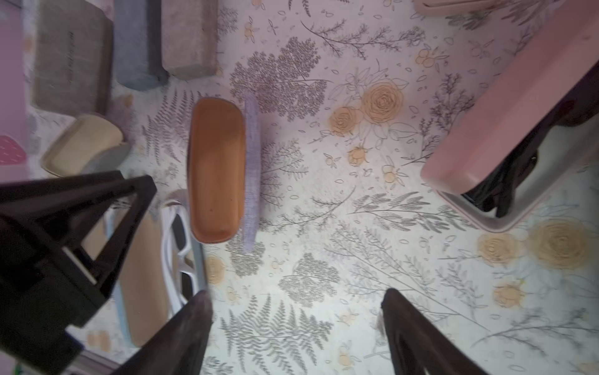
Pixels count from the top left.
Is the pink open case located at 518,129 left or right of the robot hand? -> Right
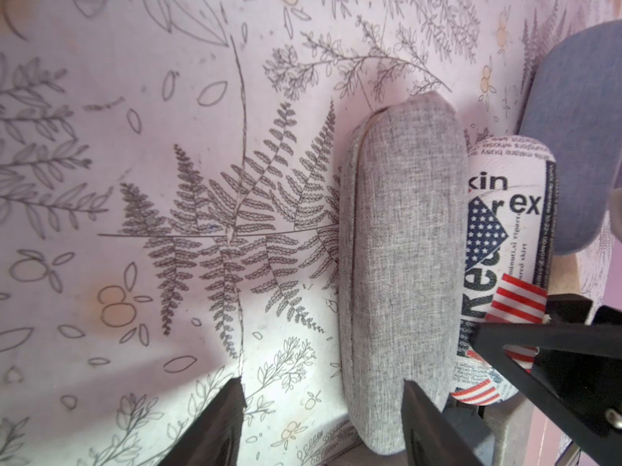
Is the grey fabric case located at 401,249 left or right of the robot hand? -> Right
